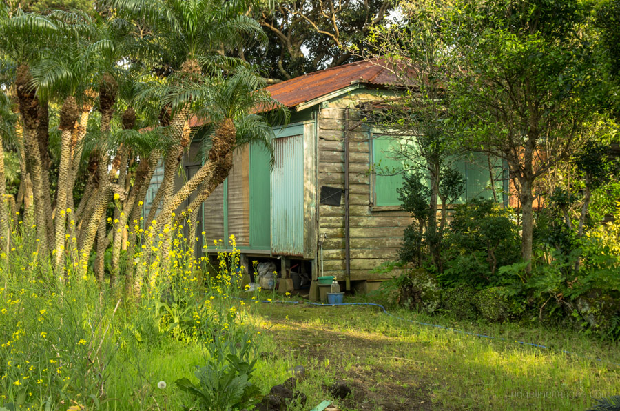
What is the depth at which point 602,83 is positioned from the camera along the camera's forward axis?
686 centimetres

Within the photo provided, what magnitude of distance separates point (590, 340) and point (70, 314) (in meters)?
5.86

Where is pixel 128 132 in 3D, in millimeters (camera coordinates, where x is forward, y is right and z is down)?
(7645, -2432, -974)

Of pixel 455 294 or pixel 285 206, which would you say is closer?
pixel 455 294

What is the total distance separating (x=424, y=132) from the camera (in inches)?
385

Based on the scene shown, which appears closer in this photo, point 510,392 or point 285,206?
point 510,392

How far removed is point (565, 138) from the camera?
8875mm

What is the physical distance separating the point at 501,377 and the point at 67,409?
149 inches

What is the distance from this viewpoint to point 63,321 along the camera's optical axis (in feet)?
13.4

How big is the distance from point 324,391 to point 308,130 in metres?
7.45

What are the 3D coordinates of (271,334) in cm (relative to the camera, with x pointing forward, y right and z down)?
(720, -48, 162)

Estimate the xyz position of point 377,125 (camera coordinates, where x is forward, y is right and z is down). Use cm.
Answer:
(1159, 138, -162)

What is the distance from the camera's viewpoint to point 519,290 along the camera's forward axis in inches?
315

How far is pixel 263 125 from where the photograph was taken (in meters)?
9.34

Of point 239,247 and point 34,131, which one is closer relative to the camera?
point 34,131

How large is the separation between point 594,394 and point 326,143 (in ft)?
24.6

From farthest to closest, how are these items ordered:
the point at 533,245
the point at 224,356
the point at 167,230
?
the point at 533,245 → the point at 167,230 → the point at 224,356

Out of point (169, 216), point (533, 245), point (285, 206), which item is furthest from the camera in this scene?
point (285, 206)

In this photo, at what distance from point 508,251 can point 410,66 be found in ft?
12.5

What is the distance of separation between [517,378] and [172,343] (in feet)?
10.8

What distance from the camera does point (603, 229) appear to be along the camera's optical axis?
29.9ft

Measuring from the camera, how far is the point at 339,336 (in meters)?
7.41

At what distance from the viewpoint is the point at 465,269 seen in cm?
888
